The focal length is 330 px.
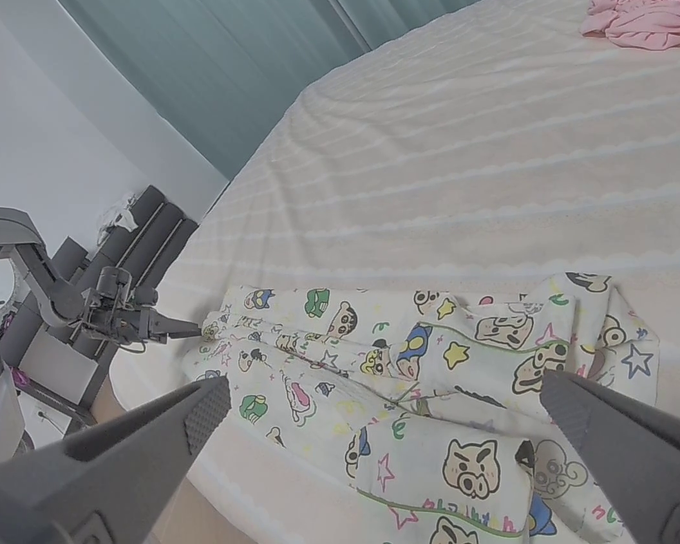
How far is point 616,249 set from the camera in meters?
0.24

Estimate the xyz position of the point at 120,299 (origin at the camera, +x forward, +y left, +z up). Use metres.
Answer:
(0.497, 0.355, -0.053)

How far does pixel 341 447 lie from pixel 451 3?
1.56 m

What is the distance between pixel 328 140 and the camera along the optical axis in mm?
825

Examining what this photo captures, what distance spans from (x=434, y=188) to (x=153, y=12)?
2163 mm

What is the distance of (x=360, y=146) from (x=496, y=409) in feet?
1.93

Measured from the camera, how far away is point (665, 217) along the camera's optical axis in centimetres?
21.2

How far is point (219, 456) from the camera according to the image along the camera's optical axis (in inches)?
16.26

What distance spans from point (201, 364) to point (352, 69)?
3.861 ft

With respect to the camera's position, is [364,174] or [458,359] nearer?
[458,359]

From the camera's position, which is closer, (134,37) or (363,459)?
(363,459)

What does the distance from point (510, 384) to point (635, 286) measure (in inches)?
5.56

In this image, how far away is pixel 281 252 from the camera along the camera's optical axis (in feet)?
2.02

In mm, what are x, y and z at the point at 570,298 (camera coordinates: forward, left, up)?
(203, -160, -24)

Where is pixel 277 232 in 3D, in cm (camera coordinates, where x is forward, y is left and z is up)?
(67.5, 12.9, 7.8)

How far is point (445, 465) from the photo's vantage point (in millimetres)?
209

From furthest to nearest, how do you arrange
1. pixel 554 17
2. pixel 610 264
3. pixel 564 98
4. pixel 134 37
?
1. pixel 134 37
2. pixel 554 17
3. pixel 564 98
4. pixel 610 264

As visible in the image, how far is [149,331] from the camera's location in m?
0.51

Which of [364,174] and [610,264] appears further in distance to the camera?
[364,174]

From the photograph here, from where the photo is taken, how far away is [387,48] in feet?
3.53

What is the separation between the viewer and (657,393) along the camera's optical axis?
167mm

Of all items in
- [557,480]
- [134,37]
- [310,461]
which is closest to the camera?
[557,480]

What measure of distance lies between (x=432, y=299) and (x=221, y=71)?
6.739 ft
